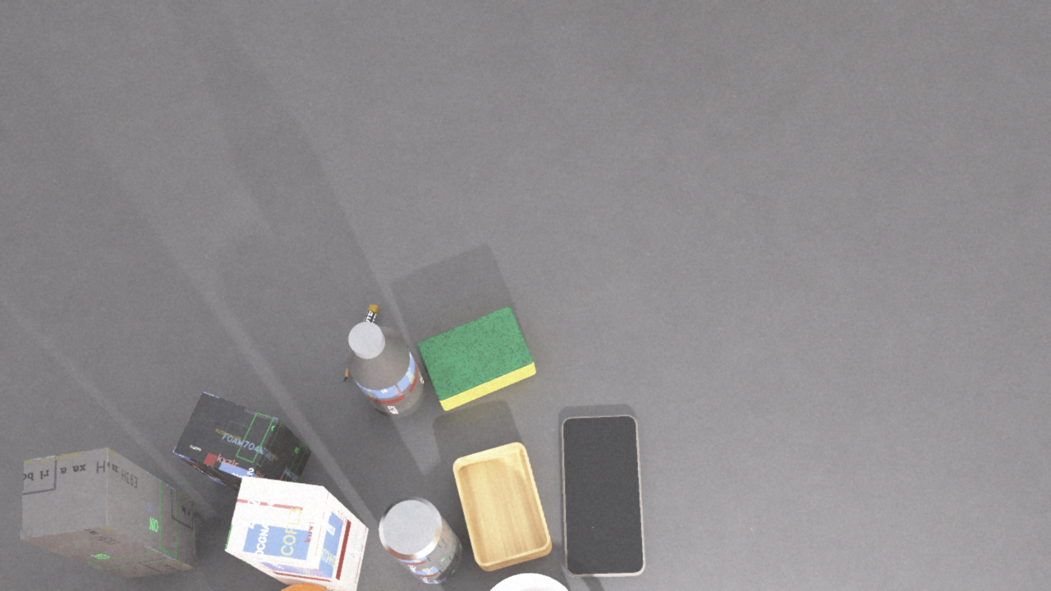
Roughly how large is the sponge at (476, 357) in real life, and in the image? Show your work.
Physical span ≈ 9.7 cm
Edges: (430, 377), (523, 338)
Apparent span = sqrt((523 - 430)^2 + (377 - 338)^2) = 101 px
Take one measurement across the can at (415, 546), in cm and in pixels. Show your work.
Physical span ≈ 4.9 cm
Edges: (400, 562), (443, 519)
Apparent span = sqrt((443 - 400)^2 + (562 - 519)^2) = 61 px
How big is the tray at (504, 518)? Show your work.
Physical span ≈ 11.3 cm
Edges: (486, 451), (516, 563)
Apparent span = sqrt((516 - 486)^2 + (563 - 451)^2) = 116 px
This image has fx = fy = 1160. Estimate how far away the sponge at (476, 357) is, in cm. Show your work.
Distance from the camera = focal length * physical span / apparent span = 1160 * 9.7 / 101 = 111.4 cm
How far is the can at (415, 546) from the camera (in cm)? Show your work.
Distance from the camera = focal length * physical span / apparent span = 1160 * 4.9 / 61 = 93.2 cm
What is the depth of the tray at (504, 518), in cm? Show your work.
Distance from the camera = focal length * physical span / apparent span = 1160 * 11.3 / 116 = 113.0 cm
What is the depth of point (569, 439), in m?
1.105
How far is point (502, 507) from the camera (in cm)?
109.0
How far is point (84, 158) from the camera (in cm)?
128.5
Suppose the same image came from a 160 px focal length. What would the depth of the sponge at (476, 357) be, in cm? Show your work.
Distance from the camera = focal length * physical span / apparent span = 160 * 9.7 / 101 = 15.4 cm
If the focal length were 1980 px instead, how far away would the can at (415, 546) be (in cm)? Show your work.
Distance from the camera = focal length * physical span / apparent span = 1980 * 4.9 / 61 = 159.0 cm
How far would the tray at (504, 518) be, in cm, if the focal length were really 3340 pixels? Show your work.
Distance from the camera = focal length * physical span / apparent span = 3340 * 11.3 / 116 = 325.4 cm
